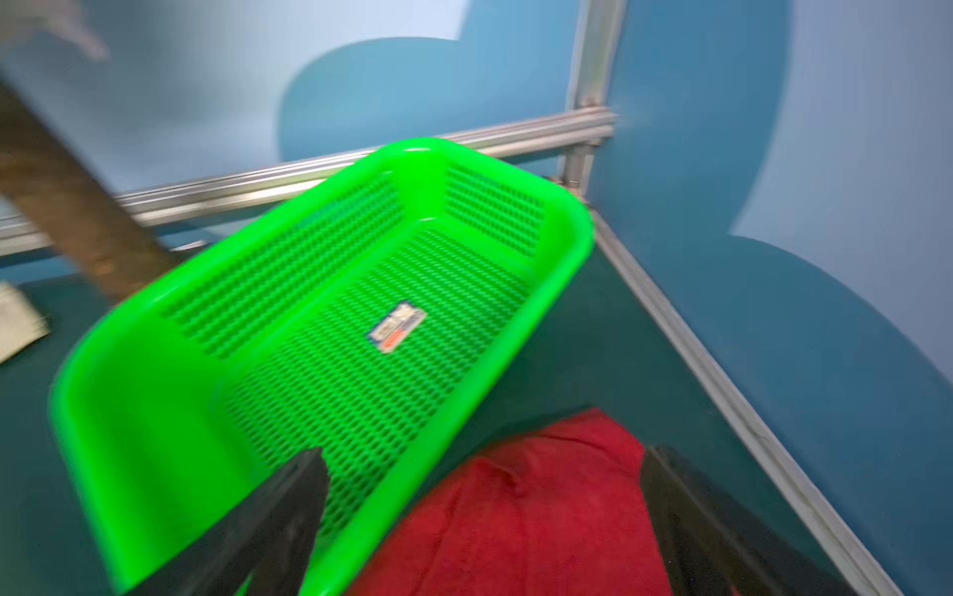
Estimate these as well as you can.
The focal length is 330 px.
The separation between the fingertips and the green basket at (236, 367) measures 0.321 metres.
